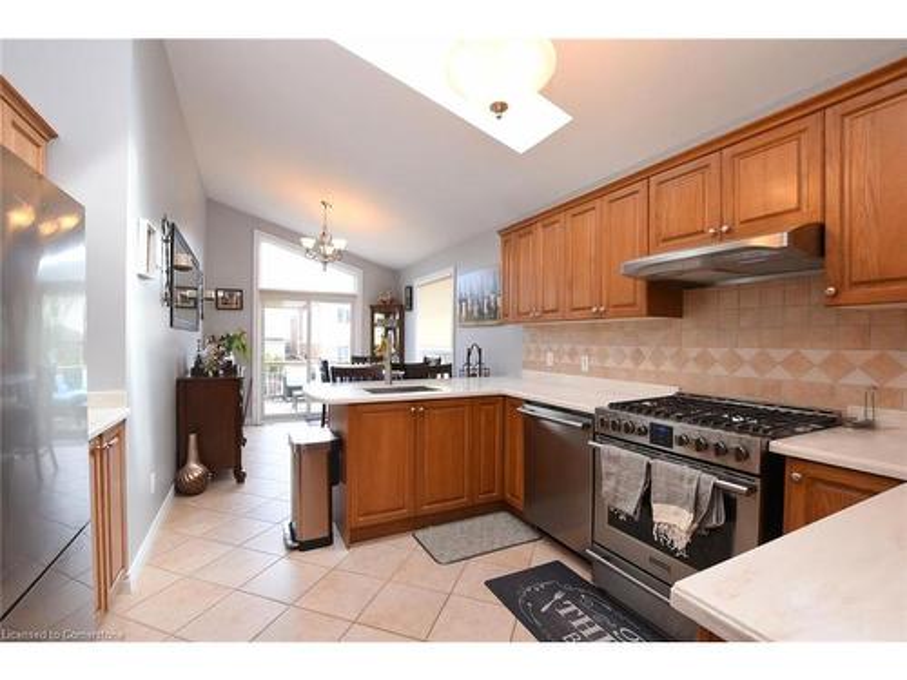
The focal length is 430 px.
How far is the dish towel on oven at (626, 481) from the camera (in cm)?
192.3
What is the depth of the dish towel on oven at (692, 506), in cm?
168.7
